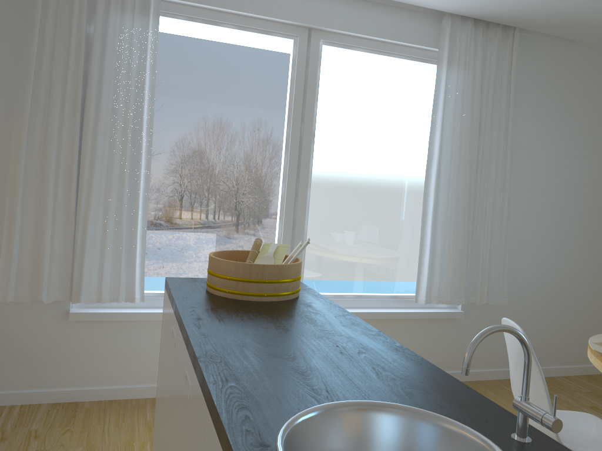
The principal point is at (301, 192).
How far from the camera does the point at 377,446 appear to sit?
106 cm

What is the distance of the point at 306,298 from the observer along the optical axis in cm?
203

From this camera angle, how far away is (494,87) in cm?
388

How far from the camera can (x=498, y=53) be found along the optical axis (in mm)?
3883

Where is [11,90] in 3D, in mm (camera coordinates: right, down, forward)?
(-1626, -573, 2922)

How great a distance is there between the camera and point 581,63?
4.23 meters

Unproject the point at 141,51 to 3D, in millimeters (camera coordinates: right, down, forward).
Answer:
(-953, -841, 3105)

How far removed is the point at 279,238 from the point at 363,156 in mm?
848

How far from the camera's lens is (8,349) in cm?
297

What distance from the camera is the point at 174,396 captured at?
162 centimetres

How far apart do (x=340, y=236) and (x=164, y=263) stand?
4.01 feet

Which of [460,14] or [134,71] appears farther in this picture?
[460,14]

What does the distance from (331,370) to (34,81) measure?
250 centimetres

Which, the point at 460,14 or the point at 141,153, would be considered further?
the point at 460,14

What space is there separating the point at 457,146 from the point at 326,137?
37.9 inches

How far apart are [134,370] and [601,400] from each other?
10.9 feet

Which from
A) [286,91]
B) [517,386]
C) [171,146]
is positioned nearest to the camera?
[517,386]

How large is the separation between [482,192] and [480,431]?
3.11m

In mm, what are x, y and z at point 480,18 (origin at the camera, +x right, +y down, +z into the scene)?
(1296, -1263, 3768)

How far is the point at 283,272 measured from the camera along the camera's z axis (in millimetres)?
1955

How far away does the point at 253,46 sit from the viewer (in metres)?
3.45

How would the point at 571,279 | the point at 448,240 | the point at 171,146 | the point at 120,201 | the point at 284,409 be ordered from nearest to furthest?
the point at 284,409, the point at 120,201, the point at 171,146, the point at 448,240, the point at 571,279
